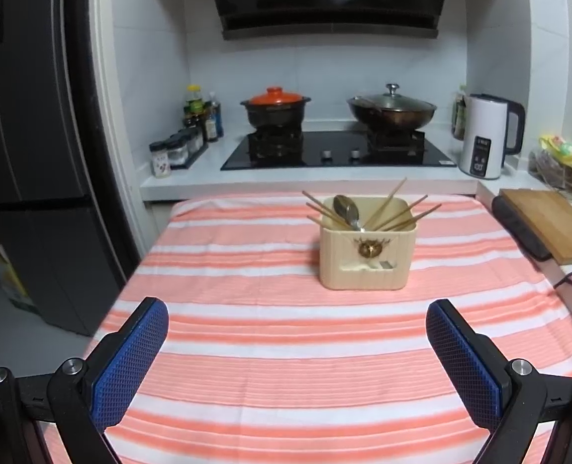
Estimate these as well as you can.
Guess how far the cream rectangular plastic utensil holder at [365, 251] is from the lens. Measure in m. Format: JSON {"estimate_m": 0.485}
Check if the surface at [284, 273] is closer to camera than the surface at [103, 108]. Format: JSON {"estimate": true}
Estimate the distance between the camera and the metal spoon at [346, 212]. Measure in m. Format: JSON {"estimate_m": 0.568}
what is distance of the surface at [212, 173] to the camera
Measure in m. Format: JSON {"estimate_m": 0.923}
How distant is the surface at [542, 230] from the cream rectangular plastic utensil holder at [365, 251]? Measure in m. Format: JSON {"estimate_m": 0.417}
